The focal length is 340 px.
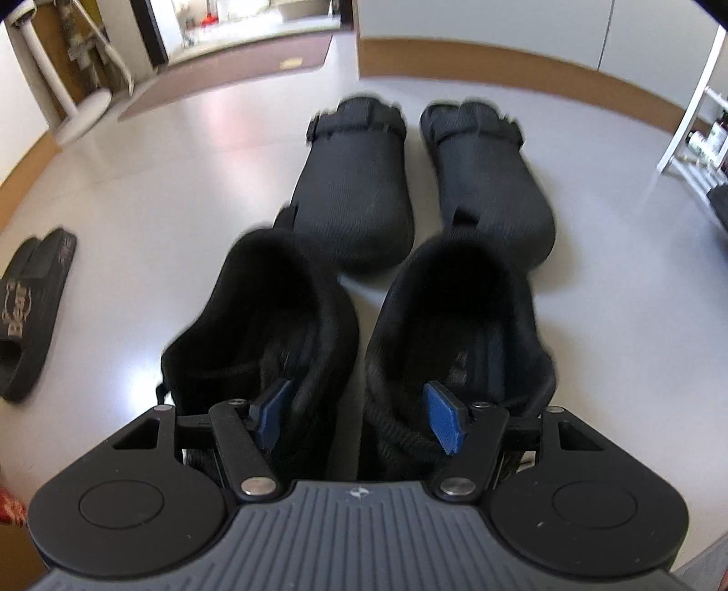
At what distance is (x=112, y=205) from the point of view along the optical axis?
406 millimetres

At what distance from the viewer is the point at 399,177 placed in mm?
291

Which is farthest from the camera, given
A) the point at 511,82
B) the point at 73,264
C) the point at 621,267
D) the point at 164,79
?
the point at 164,79

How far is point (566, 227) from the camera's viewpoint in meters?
0.32

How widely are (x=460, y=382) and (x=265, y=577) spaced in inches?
7.48

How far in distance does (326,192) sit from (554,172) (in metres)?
0.32

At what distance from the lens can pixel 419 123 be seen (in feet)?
1.29

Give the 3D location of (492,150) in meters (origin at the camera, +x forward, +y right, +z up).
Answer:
(0.272, 0.123, 0.146)

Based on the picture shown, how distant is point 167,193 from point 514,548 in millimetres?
502

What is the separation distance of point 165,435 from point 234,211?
33.8cm

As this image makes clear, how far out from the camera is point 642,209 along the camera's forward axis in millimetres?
337

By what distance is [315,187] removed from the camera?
28.4 centimetres

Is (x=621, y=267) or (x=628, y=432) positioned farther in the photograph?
(x=621, y=267)

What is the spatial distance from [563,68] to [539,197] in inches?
18.72

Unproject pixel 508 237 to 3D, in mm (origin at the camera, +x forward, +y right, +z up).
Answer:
(245, 116, 55)

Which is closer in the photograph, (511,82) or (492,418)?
(492,418)

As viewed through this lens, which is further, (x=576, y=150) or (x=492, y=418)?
(x=576, y=150)

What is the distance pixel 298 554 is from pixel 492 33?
69.3 centimetres

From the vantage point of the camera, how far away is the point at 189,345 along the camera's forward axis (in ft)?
0.50

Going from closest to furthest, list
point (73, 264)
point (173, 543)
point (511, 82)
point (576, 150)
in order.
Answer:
point (173, 543)
point (73, 264)
point (576, 150)
point (511, 82)

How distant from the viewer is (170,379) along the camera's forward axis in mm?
140

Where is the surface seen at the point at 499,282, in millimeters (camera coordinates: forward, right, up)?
(187, 82, 15)

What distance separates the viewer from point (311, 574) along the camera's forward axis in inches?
1.42
